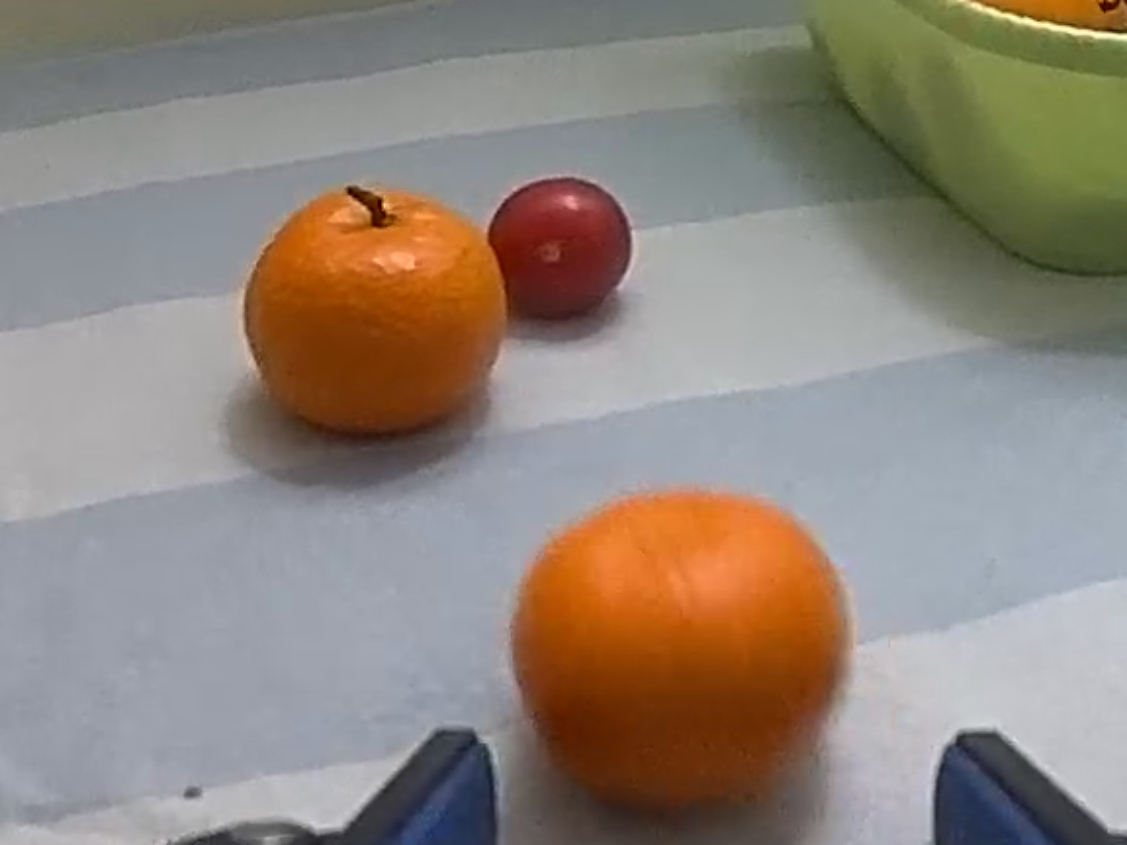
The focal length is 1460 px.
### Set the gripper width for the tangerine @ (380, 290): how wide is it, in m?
Just about 0.042 metres.

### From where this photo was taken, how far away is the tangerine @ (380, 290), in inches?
About 8.5 inches.

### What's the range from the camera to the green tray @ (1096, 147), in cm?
Close to 25.9 centimetres.

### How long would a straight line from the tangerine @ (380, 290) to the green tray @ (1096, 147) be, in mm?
Around 131 millimetres, point to point.

